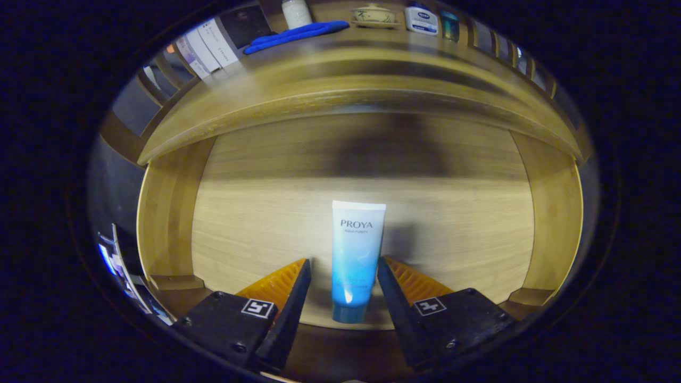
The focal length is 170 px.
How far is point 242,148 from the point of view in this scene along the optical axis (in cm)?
20.9

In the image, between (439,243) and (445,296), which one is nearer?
(445,296)

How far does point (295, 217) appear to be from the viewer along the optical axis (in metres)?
0.17

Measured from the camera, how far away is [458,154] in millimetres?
178

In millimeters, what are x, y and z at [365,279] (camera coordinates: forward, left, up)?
(111, -15, -71)

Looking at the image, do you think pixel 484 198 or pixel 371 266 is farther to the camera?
pixel 484 198

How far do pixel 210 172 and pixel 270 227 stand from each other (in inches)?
5.93

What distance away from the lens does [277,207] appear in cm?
17.7

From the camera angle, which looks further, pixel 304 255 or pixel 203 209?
pixel 203 209

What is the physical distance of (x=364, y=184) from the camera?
17.9cm

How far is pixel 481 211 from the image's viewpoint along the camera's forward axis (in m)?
0.15

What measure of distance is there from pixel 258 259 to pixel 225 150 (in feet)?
0.63

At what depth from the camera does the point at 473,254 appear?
14.1 centimetres

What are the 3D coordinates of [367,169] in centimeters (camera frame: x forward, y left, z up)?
(18.4, -2.4, 3.1)

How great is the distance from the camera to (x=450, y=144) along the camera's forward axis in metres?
0.18

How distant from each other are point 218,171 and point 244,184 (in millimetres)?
65

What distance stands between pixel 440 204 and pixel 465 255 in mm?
76

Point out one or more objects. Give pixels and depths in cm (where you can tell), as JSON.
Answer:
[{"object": "open drawer", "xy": [255, 223], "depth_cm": 17.1}, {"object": "blue tube", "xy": [355, 255]}, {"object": "countertop", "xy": [330, 69]}]
